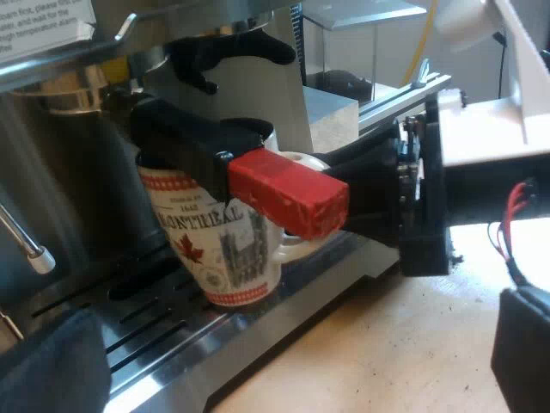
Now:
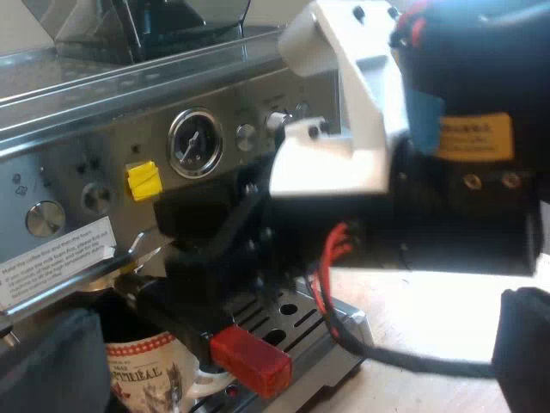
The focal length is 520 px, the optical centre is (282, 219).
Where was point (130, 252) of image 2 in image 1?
[117, 40]
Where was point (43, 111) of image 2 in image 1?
out of view
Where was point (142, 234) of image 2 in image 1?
[134, 16]
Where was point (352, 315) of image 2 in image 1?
hidden
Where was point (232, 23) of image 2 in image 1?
out of view
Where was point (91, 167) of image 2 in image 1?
out of view
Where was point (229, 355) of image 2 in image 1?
[257, 181]
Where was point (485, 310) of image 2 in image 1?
out of view
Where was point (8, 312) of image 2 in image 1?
out of view
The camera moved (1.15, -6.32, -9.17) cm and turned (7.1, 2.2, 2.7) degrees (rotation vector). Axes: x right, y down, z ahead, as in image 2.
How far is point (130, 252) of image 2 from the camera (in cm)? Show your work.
Match in image 1: (117, 40)
Lens distortion: small
Without the rotation = (117, 40) rotated by (-7.1, -2.2, -2.7) degrees = (94, 116)
Shift in y = 116 − 252 = -136 px
Pixels from centre = 116 − 219 = -103 px
Depth = (focal length × move down − pixels from centre × move ahead) ÷ shift = (520 × (-6.32) − (-103) × (-9.17)) ÷ (-136) = (-3286.4 − 944.51) ÷ (-136) = -4230.91 ÷ (-136) = 31.1 cm
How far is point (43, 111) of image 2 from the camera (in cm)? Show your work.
Match in image 1: out of view, so can't triangulate
Estimated depth ≈ 26.1 cm
